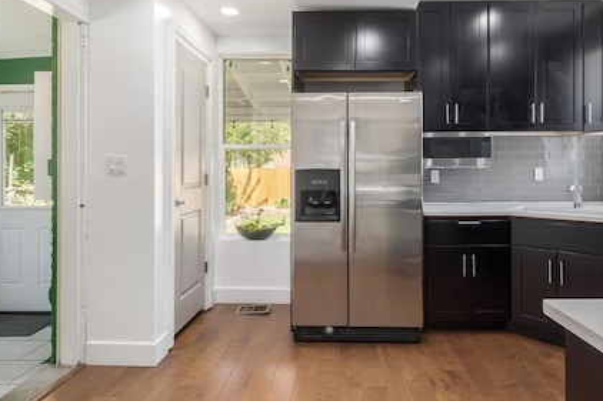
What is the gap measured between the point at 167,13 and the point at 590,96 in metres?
3.22

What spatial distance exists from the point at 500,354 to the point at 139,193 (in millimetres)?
2542

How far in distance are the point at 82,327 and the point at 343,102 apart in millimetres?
2227

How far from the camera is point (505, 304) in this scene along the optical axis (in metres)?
3.29

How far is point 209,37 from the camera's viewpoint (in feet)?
12.8

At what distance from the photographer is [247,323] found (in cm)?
366

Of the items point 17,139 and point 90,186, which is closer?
point 90,186

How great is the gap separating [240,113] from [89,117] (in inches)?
62.1

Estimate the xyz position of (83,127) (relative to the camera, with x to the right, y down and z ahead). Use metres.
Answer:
(-1.33, -0.46, 2.83)

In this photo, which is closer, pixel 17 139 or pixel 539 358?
pixel 539 358

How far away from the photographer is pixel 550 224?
303cm

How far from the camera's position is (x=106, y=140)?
9.31ft

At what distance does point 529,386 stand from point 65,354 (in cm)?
275

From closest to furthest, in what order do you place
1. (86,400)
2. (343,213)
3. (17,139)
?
(86,400), (343,213), (17,139)

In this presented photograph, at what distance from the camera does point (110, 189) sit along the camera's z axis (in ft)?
9.37

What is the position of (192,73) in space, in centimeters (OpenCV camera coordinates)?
(-87, -102, 358)

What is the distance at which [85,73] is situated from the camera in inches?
111

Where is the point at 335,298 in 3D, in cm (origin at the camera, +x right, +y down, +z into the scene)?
(25, 70, 326)

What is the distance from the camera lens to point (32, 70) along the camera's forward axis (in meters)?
4.02

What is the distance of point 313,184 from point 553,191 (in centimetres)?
214

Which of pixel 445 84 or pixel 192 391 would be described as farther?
pixel 445 84

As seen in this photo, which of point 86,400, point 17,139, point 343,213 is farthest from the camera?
point 17,139

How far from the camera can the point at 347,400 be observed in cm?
242
